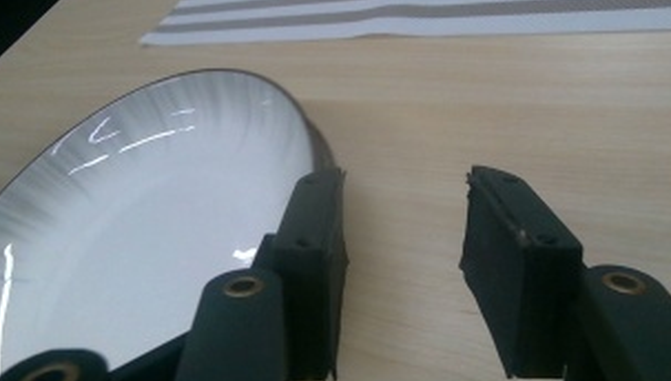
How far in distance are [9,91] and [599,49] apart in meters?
0.488

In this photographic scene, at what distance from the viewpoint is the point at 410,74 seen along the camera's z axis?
0.803 feet

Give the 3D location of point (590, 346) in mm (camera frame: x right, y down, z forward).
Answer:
(35, 21, 65)

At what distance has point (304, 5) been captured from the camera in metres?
0.330

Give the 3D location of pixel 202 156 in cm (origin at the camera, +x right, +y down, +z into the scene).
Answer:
(-6.4, -1.7, 23.8)

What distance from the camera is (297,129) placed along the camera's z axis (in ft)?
0.636

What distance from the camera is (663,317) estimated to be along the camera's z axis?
0.196ft

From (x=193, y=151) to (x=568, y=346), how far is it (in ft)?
0.670

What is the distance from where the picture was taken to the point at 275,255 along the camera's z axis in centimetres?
7.7

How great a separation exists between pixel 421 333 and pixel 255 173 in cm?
9.9

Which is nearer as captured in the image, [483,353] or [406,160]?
[483,353]

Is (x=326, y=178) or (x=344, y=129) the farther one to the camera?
(x=344, y=129)

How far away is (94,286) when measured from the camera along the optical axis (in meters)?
0.229

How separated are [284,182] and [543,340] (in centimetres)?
14.2

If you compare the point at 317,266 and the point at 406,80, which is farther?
the point at 406,80

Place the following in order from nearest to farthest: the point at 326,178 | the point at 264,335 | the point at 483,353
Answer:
the point at 264,335 < the point at 326,178 < the point at 483,353

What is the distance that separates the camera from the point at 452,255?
7.06 inches

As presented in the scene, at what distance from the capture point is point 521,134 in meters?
0.196

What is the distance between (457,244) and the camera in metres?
0.181

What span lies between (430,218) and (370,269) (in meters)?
0.031

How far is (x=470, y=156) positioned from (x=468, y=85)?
4.3 centimetres

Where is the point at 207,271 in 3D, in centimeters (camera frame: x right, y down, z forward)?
(-5.3, 3.4, 20.6)

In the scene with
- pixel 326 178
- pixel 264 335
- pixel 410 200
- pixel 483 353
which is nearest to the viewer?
pixel 264 335
